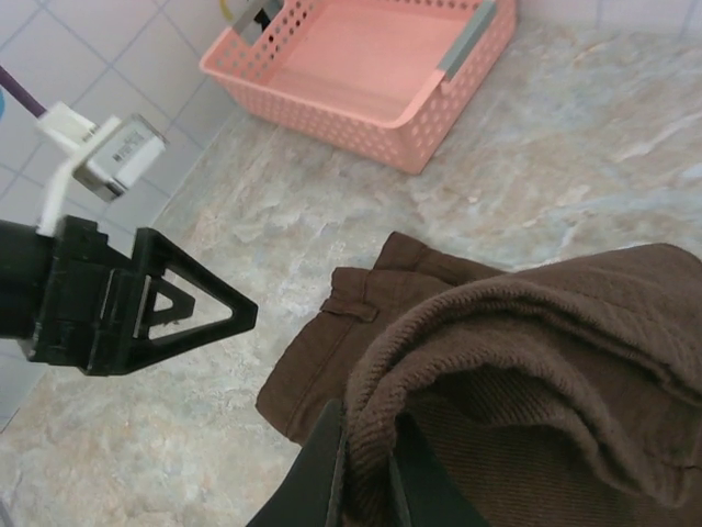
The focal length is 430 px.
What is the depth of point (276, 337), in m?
0.401
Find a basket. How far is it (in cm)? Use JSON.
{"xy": [374, 77], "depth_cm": 48.6}
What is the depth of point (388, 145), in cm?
38.1
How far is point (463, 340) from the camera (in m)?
0.099
